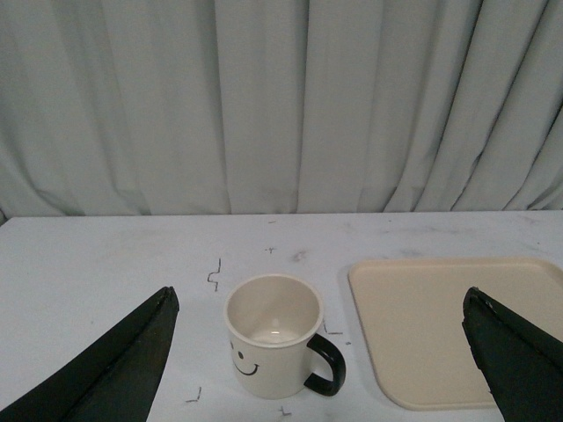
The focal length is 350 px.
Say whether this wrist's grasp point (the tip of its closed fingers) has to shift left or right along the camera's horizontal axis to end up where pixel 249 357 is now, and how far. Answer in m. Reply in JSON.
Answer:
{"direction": "left", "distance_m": 0.036}

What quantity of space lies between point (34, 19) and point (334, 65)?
0.38 metres

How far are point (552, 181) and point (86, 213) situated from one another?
83.0 centimetres

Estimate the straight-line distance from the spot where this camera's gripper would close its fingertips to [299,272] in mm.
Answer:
402

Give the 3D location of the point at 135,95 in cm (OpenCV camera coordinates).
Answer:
(-19.9, -16.6, 47.9)

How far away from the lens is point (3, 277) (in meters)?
0.49

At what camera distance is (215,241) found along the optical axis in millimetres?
566

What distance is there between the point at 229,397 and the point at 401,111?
1.477 ft

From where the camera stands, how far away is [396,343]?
1.284 feet

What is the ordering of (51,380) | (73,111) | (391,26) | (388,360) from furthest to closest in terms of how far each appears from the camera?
1. (73,111)
2. (391,26)
3. (388,360)
4. (51,380)

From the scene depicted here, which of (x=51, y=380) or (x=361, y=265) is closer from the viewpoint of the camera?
(x=51, y=380)

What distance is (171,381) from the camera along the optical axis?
13.87 inches

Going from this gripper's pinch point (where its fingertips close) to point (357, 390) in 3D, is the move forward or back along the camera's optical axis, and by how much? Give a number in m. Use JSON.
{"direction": "forward", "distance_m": 0.243}

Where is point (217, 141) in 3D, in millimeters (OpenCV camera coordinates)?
(-97, -114, 536)

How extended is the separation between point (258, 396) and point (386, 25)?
469 mm

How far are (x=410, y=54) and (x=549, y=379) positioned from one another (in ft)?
1.63

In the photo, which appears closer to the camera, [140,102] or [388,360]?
[388,360]

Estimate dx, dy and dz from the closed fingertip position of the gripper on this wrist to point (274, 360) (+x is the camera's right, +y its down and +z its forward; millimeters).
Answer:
(-15, 102, 196)

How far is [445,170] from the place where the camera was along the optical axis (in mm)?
582

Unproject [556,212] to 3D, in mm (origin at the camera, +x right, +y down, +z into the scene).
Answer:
(518, -7, 655)

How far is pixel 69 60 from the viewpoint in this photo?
1.477 feet

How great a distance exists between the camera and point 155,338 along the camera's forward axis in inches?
3.38

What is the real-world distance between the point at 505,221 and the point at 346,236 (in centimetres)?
30.1

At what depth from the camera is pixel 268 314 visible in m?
0.40

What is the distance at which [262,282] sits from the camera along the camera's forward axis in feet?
1.19

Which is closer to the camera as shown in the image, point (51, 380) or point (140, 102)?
point (51, 380)

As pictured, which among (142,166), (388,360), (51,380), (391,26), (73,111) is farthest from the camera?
(142,166)
